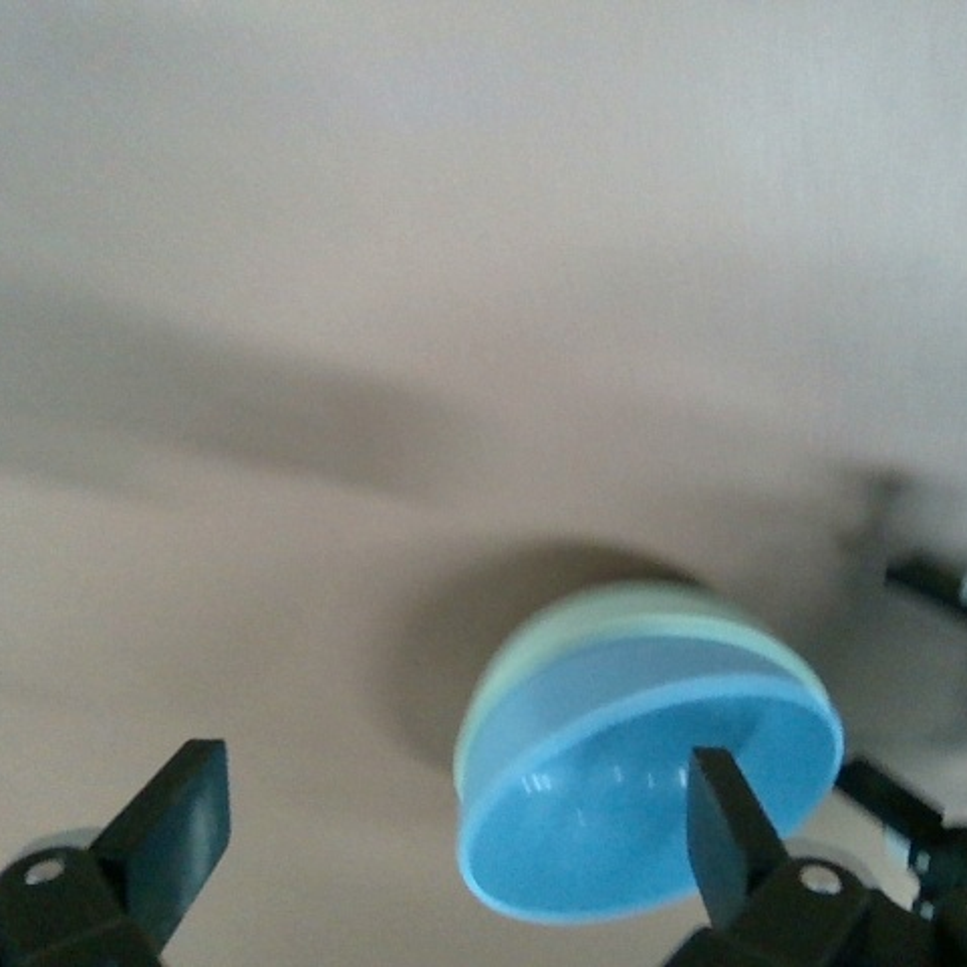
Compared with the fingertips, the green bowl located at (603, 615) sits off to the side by 4.2 cm to the right.
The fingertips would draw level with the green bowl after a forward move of 9.8 cm.
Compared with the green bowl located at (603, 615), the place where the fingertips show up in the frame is lower.
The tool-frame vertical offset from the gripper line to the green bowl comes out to 1.3 cm up.
